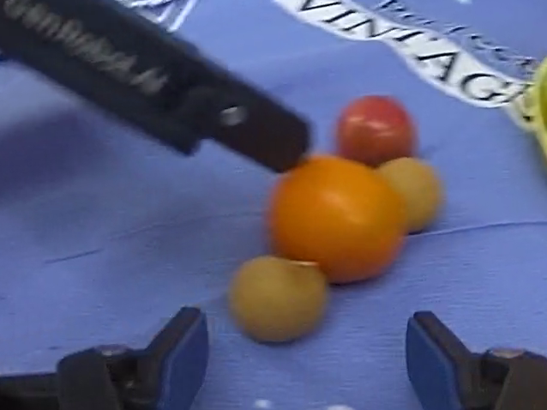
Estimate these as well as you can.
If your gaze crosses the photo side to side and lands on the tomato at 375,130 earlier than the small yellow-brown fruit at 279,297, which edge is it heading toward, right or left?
left
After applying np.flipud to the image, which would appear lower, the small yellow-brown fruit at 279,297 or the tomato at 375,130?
the tomato
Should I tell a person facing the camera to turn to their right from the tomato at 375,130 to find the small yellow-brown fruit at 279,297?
yes
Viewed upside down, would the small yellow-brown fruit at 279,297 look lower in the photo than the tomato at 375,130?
no
